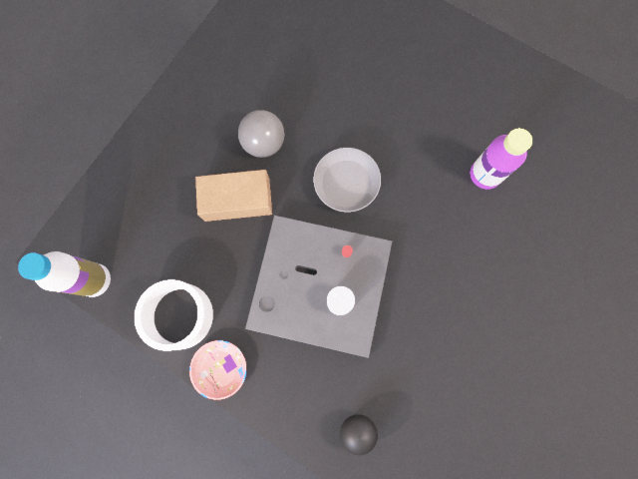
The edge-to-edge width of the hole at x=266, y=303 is 2.2 cm.
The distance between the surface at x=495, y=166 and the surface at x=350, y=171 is 20.2 cm.
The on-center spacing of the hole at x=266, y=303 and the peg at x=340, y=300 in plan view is 10.0 cm.
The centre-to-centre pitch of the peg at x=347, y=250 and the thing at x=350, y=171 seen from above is 10.6 cm.
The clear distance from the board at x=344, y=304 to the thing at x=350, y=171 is 2.5 cm.
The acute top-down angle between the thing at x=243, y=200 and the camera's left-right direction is 6 degrees.
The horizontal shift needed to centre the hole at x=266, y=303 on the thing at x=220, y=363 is 10.8 cm.
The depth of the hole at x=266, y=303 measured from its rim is 0.4 cm.
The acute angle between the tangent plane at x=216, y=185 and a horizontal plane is 0 degrees.
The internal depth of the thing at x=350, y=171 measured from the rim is 1.9 cm.
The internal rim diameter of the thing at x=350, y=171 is 9.4 cm.
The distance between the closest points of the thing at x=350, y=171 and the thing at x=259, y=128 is 5.9 cm.
